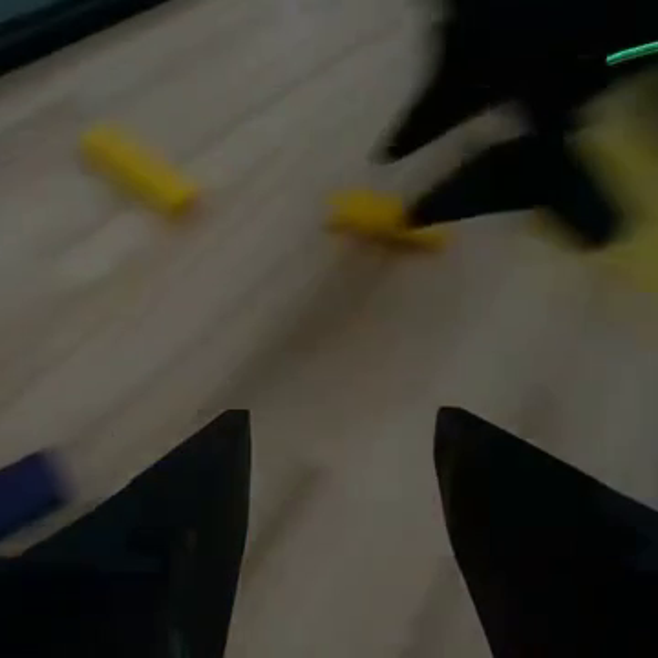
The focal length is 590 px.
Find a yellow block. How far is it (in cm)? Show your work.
Position in the image: (121, 158)
Edges: (85, 133), (188, 206)
Apparent size = sqrt((188 - 85)^2 + (206 - 133)^2) = 126 px
Physical size ≈ 7.9 cm
Depth = focal length * physical size / apparent size = 590 * 7.9 / 126 = 37.0 cm
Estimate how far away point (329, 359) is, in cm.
33.1
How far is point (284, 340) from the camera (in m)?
0.329
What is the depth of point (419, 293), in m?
0.373
